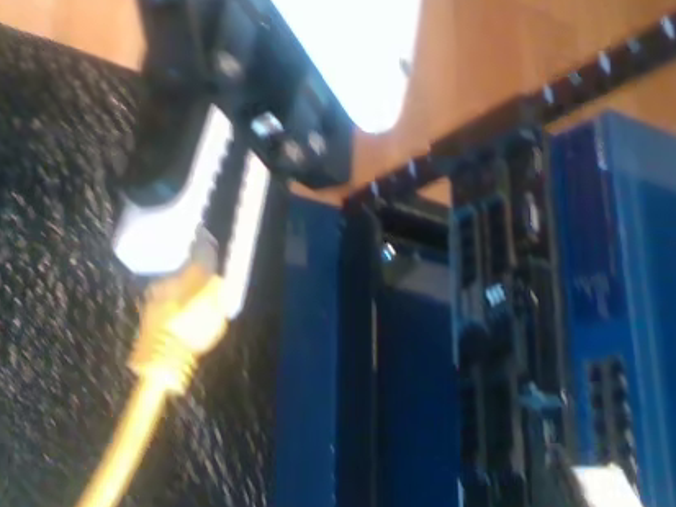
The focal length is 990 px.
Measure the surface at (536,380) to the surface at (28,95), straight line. 0.341 metres
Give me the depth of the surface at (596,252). 0.572 metres
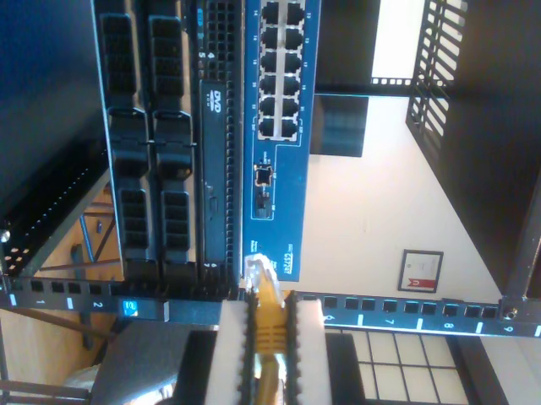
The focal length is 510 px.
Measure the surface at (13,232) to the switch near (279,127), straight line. 0.270 metres
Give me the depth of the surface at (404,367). 3.043 metres
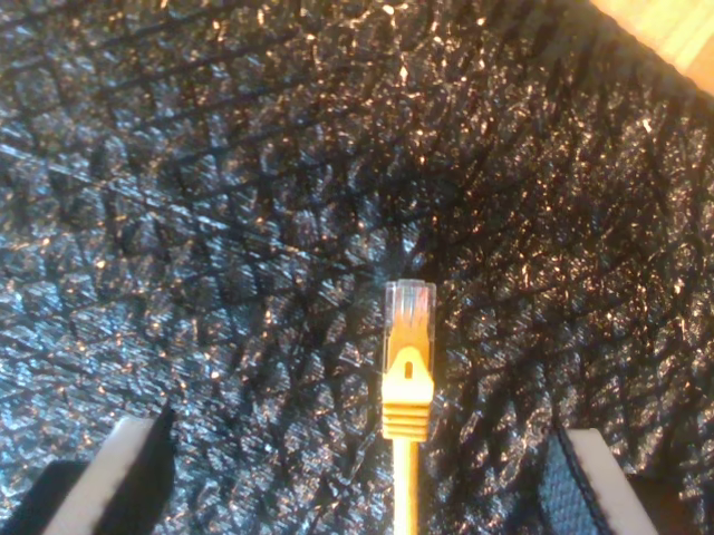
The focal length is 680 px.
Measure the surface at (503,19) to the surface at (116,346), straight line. 0.113 metres
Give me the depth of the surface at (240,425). 0.169 metres
